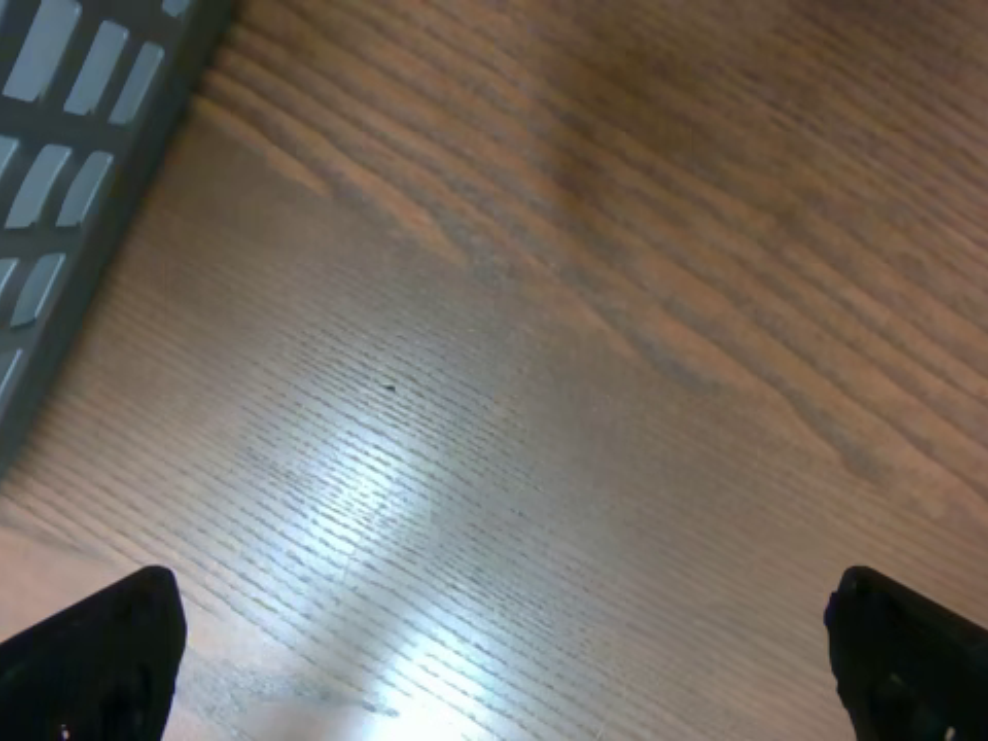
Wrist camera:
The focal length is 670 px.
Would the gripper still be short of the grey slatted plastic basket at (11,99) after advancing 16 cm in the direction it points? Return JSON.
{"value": false}
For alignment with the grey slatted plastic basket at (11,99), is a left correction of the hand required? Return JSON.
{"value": true}
